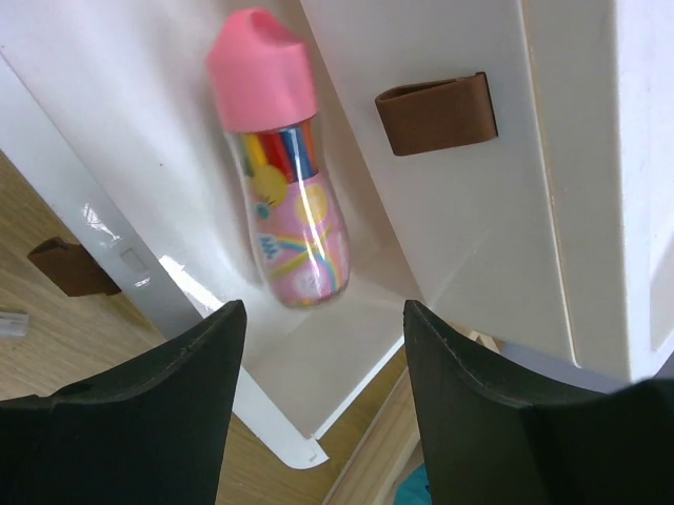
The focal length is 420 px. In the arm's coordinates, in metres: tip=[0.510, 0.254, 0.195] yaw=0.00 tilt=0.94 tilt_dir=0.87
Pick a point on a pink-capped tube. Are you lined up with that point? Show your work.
Pink-capped tube: at (279, 200)
Spot straight below the gripper: (203, 262)
Offset right in the image ≈ 0.014 m
Offset up in the image ≈ 0.036 m
Image right, in the arm's axes = (cos(yaw), sin(yaw)) = (cos(0.00), sin(0.00)) = (1.000, 0.000)
Image up, in the arm's axes = (-sin(yaw), cos(yaw)) = (0.000, 1.000)
Move = offset right * image right + offset up * image up = 0.014 * (1.000, 0.000) + 0.036 * (0.000, 1.000) = (0.014, 0.036) m
New position = tip + move = (0.510, 0.254) + (0.014, 0.036) = (0.524, 0.290) m
Length of the move = sqrt(0.014^2 + 0.036^2) = 0.039 m
Lined up (within 0.02 m)? 0.039 >= 0.02, so no
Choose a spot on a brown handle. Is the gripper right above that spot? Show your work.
Brown handle: at (437, 109)
Spot straight below the gripper: (203, 262)
Offset right in the image ≈ 0.022 m
Offset up in the image ≈ 0.067 m
Image right, in the arm's axes = (cos(yaw), sin(yaw)) = (cos(0.00), sin(0.00)) = (1.000, 0.000)
Image up, in the arm's axes = (-sin(yaw), cos(yaw)) = (0.000, 1.000)
Move = offset right * image right + offset up * image up = 0.022 * (1.000, 0.000) + 0.067 * (0.000, 1.000) = (0.022, 0.067) m
New position = tip + move = (0.510, 0.254) + (0.022, 0.067) = (0.532, 0.321) m
Length of the move = sqrt(0.022^2 + 0.067^2) = 0.071 m
Lined up (within 0.02 m)? 0.071 >= 0.02, so no
